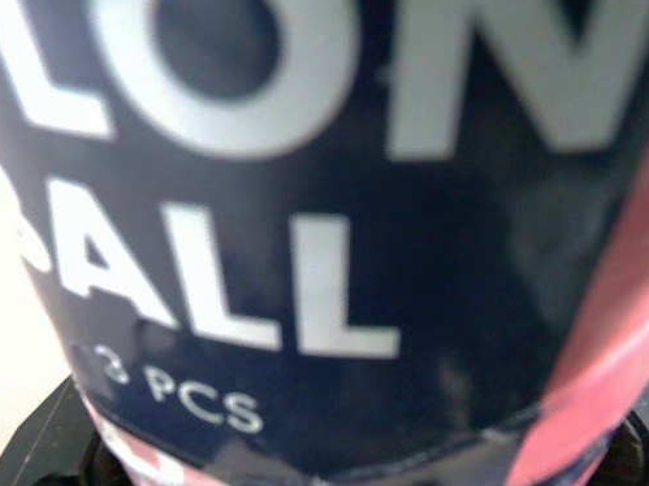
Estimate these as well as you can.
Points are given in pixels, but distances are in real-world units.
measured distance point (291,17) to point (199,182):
1.3 cm
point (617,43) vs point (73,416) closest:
point (617,43)
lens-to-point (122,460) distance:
5.9 cm
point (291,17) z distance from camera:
3.2 cm
